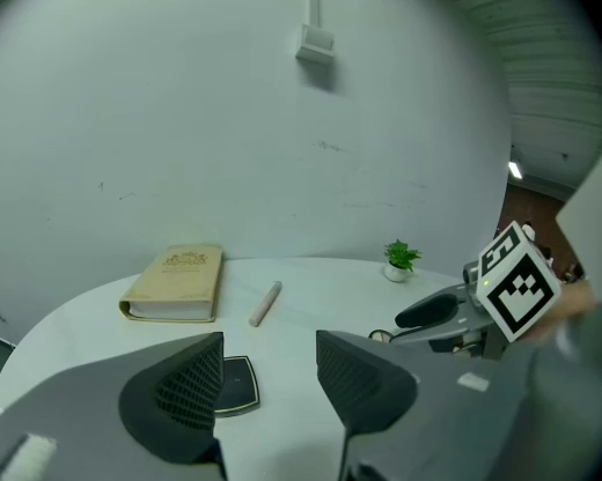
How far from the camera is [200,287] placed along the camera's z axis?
0.254 m

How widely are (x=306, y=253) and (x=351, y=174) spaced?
266mm

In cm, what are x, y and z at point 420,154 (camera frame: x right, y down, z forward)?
(43.3, -30.6, 54.8)

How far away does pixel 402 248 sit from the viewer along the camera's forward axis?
0.444 m

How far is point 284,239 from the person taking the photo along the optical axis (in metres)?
0.487

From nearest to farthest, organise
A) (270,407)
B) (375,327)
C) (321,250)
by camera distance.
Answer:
(270,407)
(375,327)
(321,250)

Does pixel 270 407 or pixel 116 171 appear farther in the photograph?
pixel 116 171

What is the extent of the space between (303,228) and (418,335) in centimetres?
37.6

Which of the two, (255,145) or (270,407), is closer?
(270,407)

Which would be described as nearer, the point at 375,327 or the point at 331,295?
the point at 375,327

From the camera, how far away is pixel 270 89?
0.338 metres

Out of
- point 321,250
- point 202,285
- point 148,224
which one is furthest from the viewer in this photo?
point 321,250

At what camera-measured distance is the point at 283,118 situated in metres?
0.374

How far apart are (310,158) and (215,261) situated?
342 mm

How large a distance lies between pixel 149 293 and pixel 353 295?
399mm

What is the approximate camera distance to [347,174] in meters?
0.481

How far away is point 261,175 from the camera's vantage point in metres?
0.405

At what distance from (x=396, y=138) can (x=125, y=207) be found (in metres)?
0.799

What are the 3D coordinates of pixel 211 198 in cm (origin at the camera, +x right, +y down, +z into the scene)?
(-21.4, -10.6, 38.3)

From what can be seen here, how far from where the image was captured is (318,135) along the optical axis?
41.7cm

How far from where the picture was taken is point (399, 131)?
1.603ft

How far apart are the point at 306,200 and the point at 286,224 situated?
84 mm

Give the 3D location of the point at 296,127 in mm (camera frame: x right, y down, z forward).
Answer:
(-3, -277, 392)
